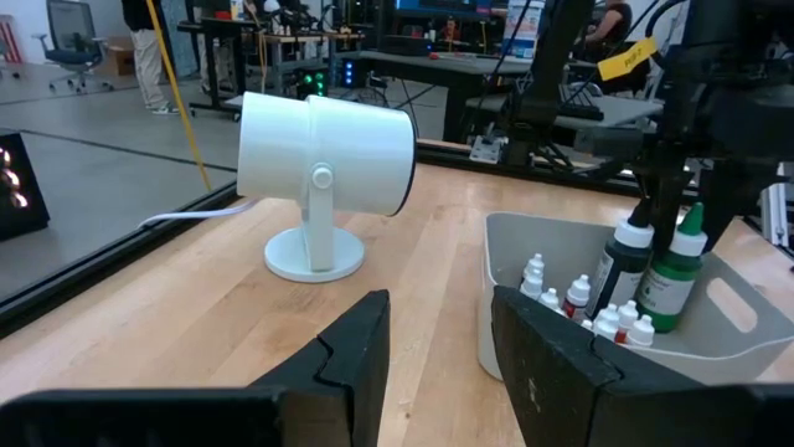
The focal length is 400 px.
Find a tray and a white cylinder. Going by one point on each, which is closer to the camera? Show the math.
Tray: pixel (521, 250), depth ≈ 38.1 cm
White cylinder: pixel (325, 149), depth ≈ 33.6 cm
Depths: 33.6 < 38.1
Answer: white cylinder
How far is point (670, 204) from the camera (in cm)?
30.9
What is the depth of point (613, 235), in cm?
34.8
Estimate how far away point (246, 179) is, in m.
0.34
